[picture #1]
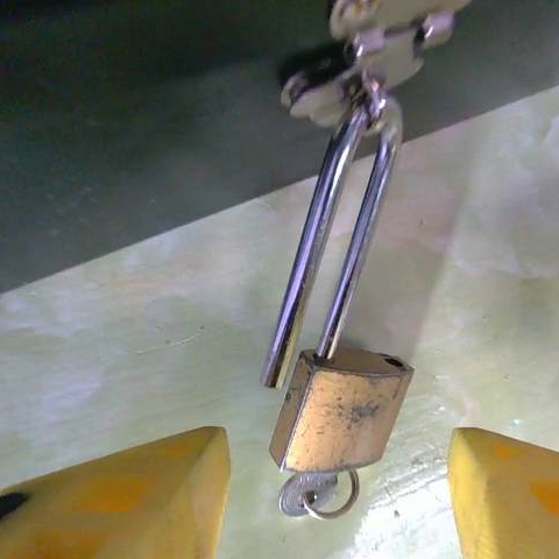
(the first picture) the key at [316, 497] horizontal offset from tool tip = left: 0.2 inches
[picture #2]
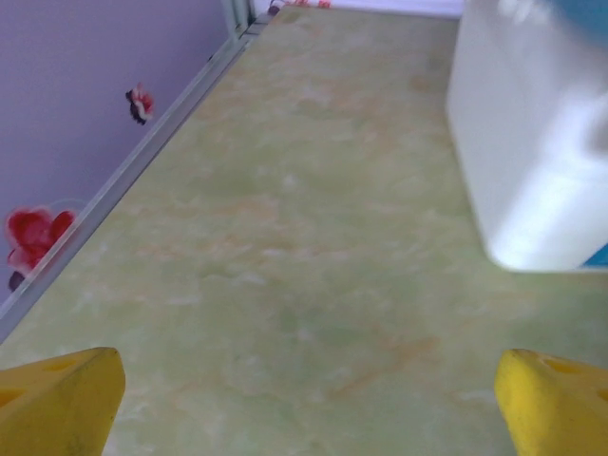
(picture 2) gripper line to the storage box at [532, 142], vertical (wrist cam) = up: 0.9 inches
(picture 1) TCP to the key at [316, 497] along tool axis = 0.2 inches
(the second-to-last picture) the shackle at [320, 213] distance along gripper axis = 0.4 inches
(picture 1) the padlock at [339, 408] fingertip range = 0.2 inches
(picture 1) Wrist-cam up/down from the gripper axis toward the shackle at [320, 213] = up
